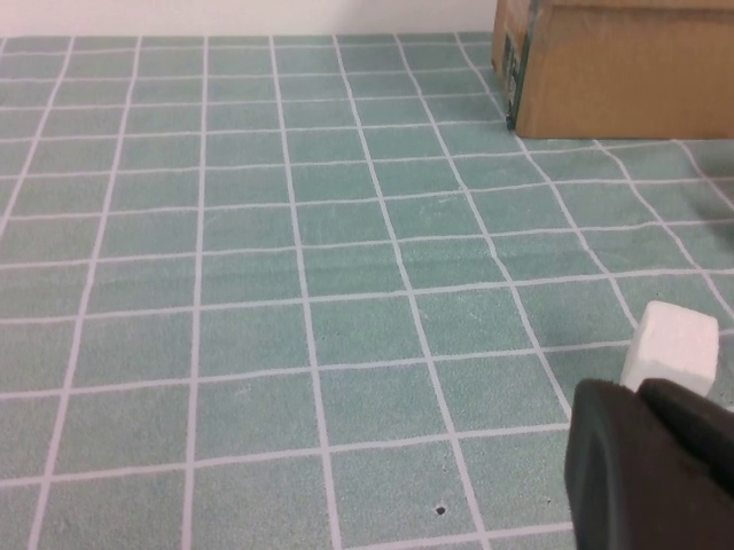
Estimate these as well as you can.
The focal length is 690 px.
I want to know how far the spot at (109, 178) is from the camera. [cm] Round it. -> Roughly 39 cm.
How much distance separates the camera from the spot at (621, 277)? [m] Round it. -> Roughly 0.34 m.
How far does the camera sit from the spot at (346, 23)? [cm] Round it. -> Roughly 56 cm.
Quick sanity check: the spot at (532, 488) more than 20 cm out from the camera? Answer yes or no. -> Yes.
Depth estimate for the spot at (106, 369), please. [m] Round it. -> Roughly 0.29 m.
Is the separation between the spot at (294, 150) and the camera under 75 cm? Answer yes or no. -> Yes.
